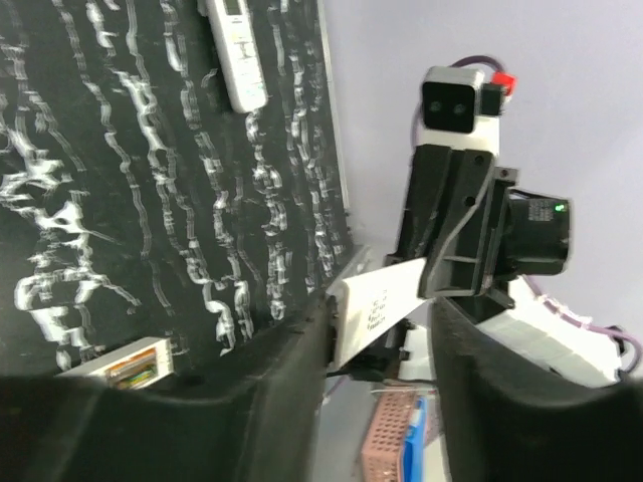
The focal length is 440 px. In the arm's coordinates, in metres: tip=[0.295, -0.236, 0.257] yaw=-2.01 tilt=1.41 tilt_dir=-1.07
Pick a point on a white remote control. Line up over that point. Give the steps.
White remote control: at (232, 32)
Spot straight below the gripper: (370, 296)
Offset right in the image ≈ 0.218 m, ignoring height (the point only appears left of the landing spot because of the viewpoint)
Offset up in the image ≈ 0.239 m
Image right, in the arm's axes = (cos(yaw), sin(yaw)) = (cos(-2.01), sin(-2.01)) = (-0.425, -0.905)
Image up, in the arm's axes = (-sin(yaw), cos(yaw)) = (0.905, -0.425)
Move = offset right × image right + offset up × image up = 0.218 × (-0.425, -0.905) + 0.239 × (0.905, -0.425) = (0.124, -0.299) m
Goal = tip + move = (0.295, -0.236) + (0.124, -0.299) = (0.419, -0.535) m
Length of the move = √(0.124² + (-0.299)²) = 0.324 m
Lined up before moving (within 0.02 m)? 0.324 ≥ 0.02, so no
